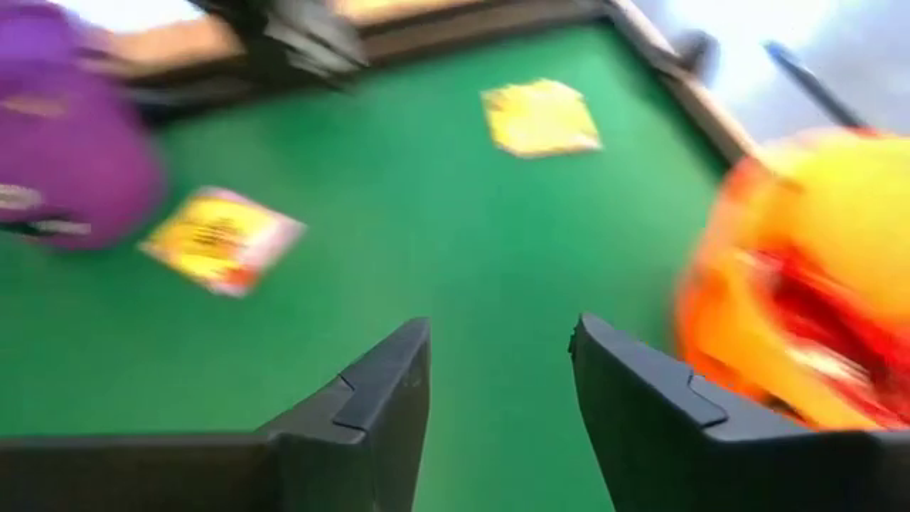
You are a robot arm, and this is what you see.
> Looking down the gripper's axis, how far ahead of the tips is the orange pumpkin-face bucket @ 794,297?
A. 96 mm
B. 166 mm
B.
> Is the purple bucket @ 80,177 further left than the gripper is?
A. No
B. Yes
B.
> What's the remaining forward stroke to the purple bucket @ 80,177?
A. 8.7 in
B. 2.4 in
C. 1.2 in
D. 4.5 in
A.
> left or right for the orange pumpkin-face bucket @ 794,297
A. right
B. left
A.
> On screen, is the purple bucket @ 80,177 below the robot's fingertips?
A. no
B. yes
A.
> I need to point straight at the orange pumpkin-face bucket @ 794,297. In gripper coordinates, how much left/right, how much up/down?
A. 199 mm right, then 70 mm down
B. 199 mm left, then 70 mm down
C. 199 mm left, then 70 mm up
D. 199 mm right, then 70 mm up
A.
